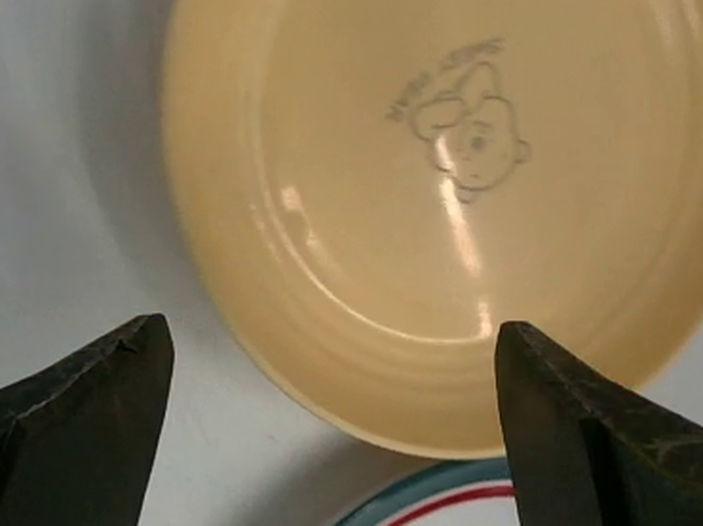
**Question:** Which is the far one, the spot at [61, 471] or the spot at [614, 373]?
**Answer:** the spot at [614, 373]

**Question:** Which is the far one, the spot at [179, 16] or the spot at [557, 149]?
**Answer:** the spot at [557, 149]

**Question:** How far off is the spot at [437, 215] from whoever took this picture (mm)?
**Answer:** 239 mm

